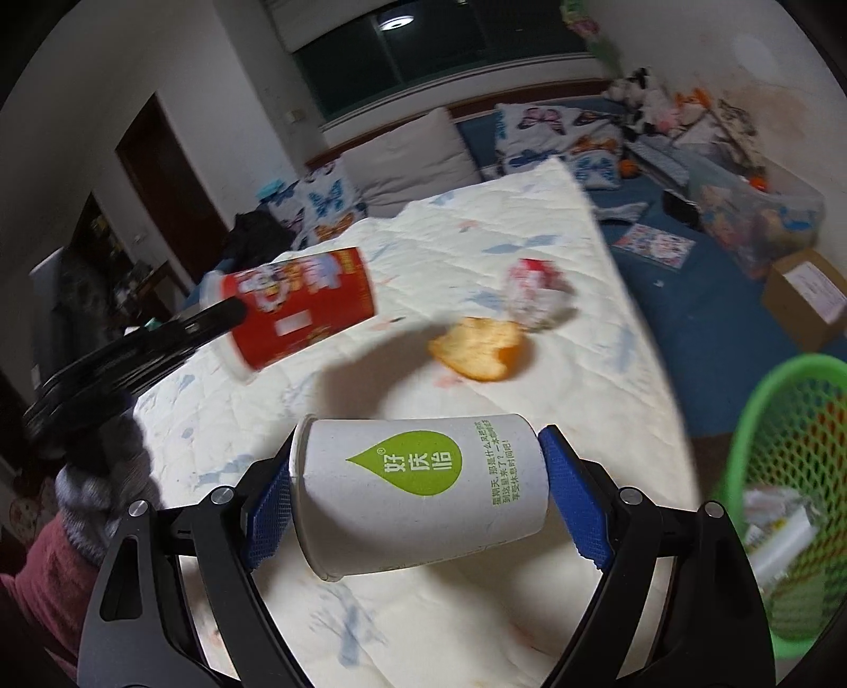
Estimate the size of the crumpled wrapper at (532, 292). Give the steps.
True size ≈ 5.5 cm
Edge pixels: (512, 265), (554, 321)
Size in the image = √((554 - 512)² + (321 - 265)²) = 70 px
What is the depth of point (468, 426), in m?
0.111
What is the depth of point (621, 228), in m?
0.809
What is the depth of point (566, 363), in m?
0.220
